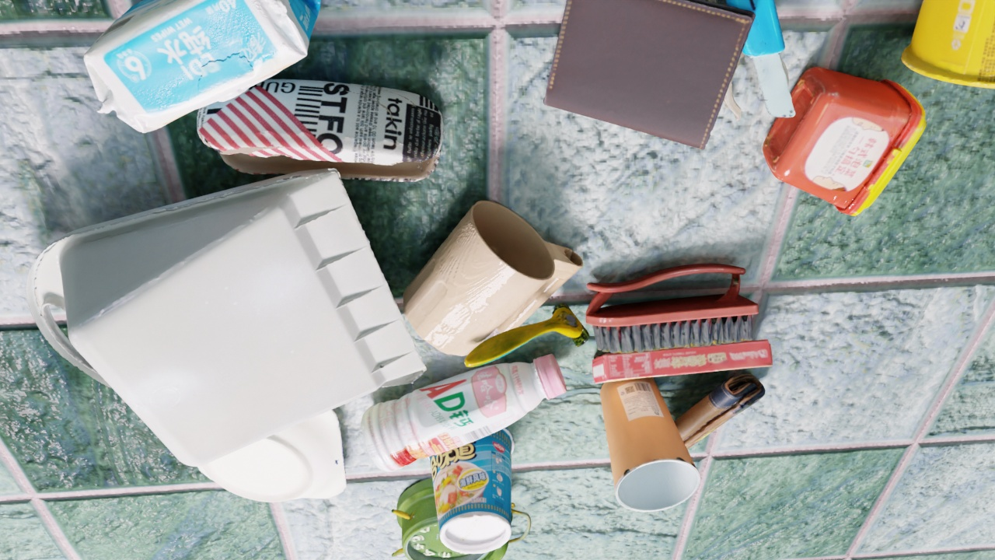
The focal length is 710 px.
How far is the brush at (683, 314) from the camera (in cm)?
63.8
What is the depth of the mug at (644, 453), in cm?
69.2
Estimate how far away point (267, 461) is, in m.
0.70
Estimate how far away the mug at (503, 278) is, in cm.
59.6
